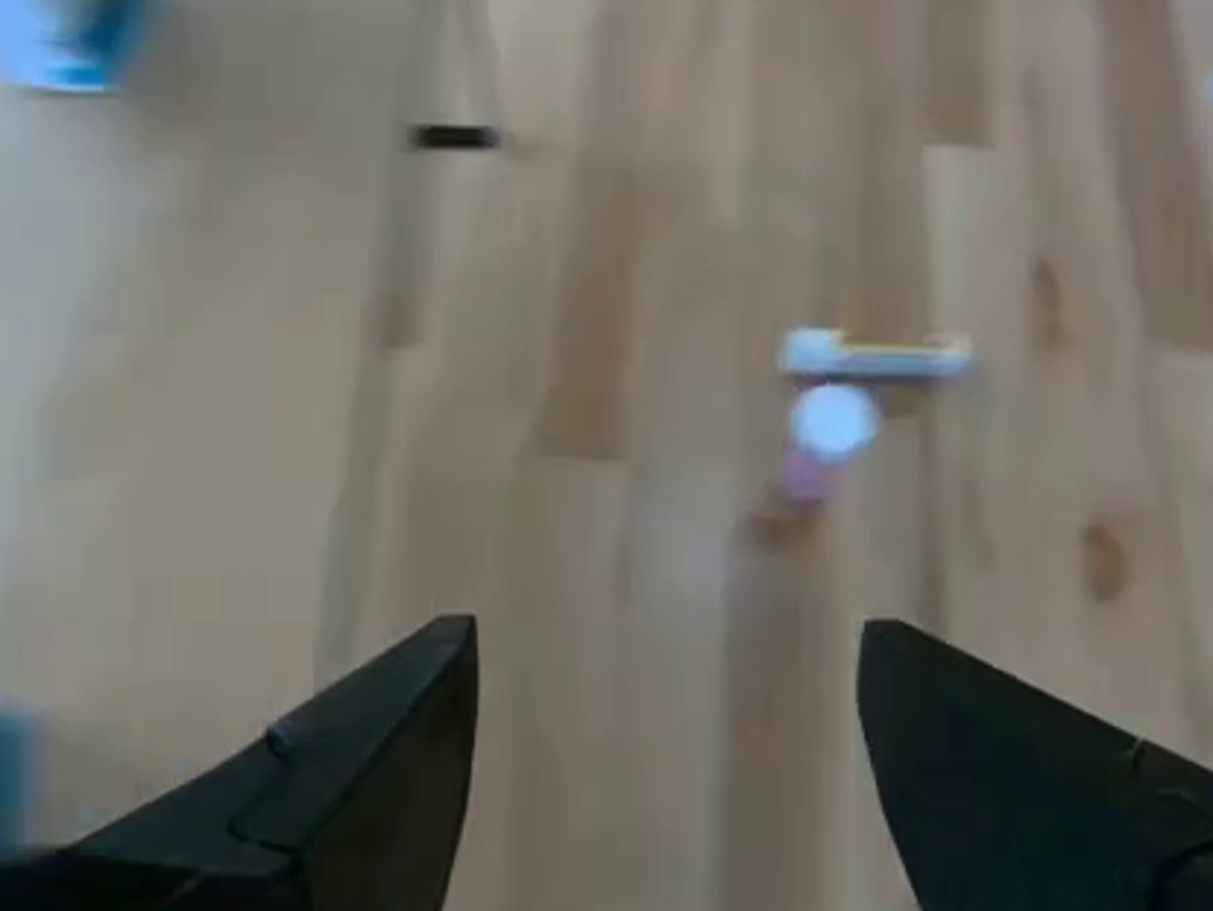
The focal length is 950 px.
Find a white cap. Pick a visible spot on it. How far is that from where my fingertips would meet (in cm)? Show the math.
Where the fingertips would meet: at (688, 666), depth ≈ 11.0 cm
White cap: at (833, 417), depth ≈ 33.3 cm
Ahead = object depth − fingertip depth = 33.3 − 11.0 = 22.3 cm
Right of the fingertips ≈ 7.2 cm
Down from the fingertips ≈ -4.8 cm
Straight-line distance = √(ahead² + right² + down²) = √(22.3² + 7.2² + (-4.8)²) = 23.9 cm
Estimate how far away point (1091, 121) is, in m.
0.455
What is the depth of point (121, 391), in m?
0.236
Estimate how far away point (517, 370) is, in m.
0.406
